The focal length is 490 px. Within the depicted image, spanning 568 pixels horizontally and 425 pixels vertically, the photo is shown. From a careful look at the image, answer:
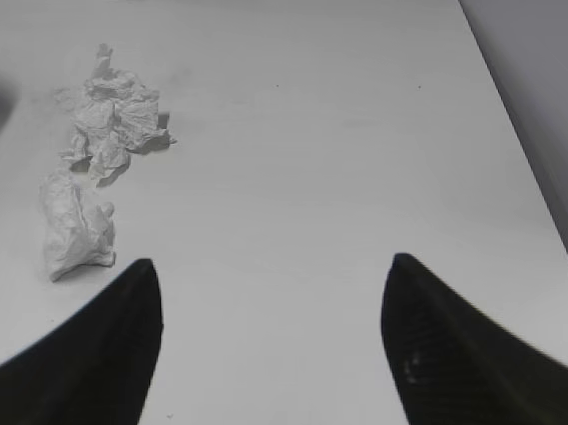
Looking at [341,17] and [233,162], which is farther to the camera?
[341,17]

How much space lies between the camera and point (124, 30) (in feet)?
1.71

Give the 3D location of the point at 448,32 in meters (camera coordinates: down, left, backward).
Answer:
(-0.211, -0.192, -0.571)

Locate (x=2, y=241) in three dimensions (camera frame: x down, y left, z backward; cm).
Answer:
(2.1, 20.4, -35.9)

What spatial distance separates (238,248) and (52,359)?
11.66 inches

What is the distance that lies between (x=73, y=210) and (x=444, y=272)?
28.7 centimetres

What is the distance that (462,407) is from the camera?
0.08m

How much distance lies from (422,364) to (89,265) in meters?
0.30

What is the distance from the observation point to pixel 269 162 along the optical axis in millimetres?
428

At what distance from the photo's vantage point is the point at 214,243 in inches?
14.74

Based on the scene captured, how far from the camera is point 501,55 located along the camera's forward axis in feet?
1.84

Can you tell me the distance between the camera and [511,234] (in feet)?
1.33

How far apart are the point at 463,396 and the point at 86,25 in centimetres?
55.3

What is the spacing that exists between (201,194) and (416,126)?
0.715ft

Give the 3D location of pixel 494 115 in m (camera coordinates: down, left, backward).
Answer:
(-0.097, -0.210, -0.491)

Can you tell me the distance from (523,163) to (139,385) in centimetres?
44.0

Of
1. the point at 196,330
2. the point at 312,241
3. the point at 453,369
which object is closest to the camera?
the point at 453,369

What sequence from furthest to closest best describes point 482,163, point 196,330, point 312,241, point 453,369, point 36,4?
point 36,4 → point 482,163 → point 312,241 → point 196,330 → point 453,369

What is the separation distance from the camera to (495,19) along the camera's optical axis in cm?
57.3

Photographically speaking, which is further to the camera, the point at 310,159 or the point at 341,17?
the point at 341,17

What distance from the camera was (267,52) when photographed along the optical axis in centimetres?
52.0

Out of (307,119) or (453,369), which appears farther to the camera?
(307,119)

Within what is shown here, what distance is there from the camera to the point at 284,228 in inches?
15.28
